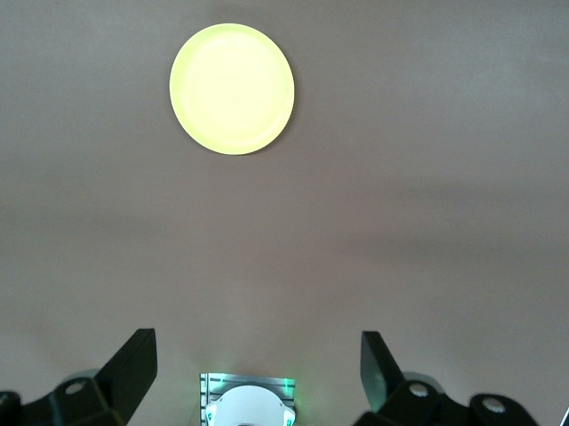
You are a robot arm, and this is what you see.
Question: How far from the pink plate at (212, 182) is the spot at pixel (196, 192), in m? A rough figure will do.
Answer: not in the image

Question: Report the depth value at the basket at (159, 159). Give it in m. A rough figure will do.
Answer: basket not found

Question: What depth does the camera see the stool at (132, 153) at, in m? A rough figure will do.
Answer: no stool visible

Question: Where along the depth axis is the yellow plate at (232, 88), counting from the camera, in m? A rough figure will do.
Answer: 0.53m

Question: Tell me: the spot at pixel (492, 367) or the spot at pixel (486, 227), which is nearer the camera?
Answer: the spot at pixel (486, 227)

